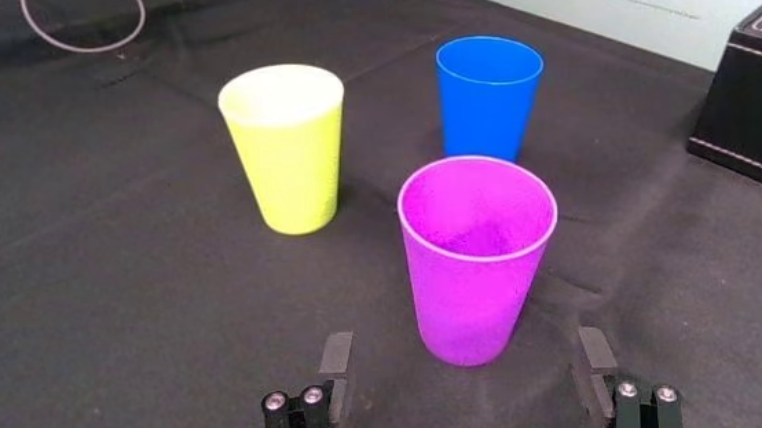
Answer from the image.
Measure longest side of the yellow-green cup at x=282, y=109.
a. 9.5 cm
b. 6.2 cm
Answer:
a.
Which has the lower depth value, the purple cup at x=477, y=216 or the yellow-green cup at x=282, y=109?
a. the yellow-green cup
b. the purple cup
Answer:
b.
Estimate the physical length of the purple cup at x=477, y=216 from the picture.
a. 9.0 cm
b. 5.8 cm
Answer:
a.
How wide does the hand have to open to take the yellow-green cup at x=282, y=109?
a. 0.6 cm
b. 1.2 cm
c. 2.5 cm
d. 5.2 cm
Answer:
d.
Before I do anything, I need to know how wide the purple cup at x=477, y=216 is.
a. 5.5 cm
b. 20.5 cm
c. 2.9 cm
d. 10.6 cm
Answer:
a.
